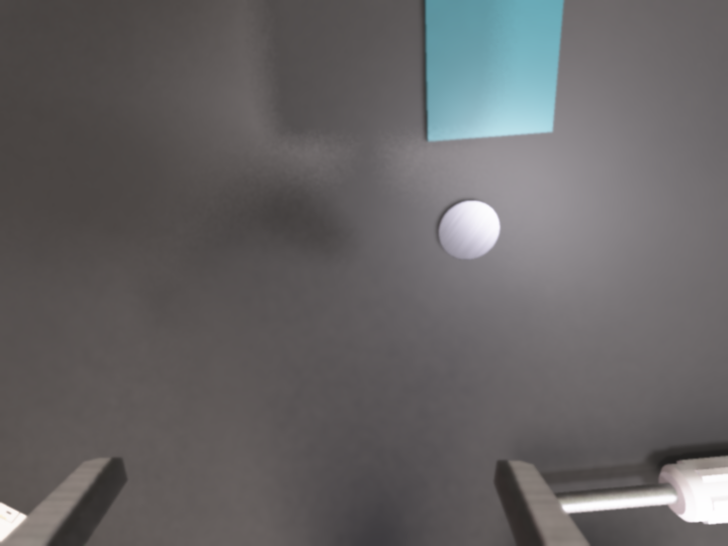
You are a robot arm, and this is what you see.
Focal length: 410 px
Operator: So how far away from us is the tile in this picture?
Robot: roughly 148mm
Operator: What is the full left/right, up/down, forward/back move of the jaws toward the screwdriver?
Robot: 167mm right, then 103mm down, then 88mm forward
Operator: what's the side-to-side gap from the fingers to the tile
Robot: 57mm right
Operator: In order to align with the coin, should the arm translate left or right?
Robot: right
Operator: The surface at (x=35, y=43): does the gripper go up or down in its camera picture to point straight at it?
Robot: up
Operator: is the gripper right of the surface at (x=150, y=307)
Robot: yes
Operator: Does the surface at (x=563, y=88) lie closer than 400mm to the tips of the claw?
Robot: yes
